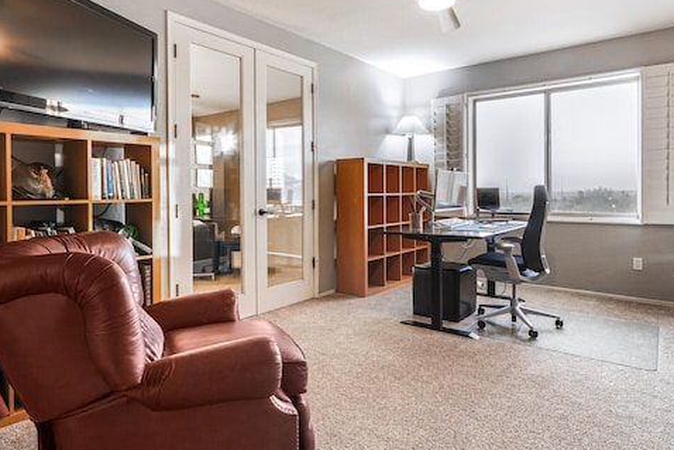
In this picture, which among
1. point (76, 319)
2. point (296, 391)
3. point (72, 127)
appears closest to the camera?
point (76, 319)

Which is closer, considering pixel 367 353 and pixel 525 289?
pixel 367 353

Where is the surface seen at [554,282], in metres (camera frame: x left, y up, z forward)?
(-2.38, -0.62, 4.57)

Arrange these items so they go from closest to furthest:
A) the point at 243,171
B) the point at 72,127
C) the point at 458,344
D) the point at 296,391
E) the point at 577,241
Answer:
the point at 296,391 → the point at 72,127 → the point at 458,344 → the point at 243,171 → the point at 577,241

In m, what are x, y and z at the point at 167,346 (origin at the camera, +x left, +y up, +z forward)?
(0.68, -0.49, 1.79)

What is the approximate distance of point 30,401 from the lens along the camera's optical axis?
1300 mm

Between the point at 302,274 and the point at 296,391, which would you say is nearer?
the point at 296,391

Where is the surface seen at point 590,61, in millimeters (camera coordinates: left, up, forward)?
(-2654, 1713, 4206)

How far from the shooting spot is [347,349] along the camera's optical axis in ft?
9.74

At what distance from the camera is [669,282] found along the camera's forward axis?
3886 mm

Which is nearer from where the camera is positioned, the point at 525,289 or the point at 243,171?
the point at 243,171

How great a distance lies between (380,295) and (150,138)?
2.70m

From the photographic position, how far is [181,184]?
3.24 metres

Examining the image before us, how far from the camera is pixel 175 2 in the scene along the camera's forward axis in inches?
122

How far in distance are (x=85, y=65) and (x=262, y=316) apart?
2.32 metres

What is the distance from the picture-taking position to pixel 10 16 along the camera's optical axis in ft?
6.78

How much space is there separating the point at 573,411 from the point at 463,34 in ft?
11.1

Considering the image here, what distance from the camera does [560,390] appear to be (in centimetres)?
232

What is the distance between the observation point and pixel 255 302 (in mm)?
3835

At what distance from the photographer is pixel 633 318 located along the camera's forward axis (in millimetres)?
3545

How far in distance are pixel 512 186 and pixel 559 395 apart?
10.3 feet

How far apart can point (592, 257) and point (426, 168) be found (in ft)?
7.07

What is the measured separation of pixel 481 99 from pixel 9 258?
4.92 m
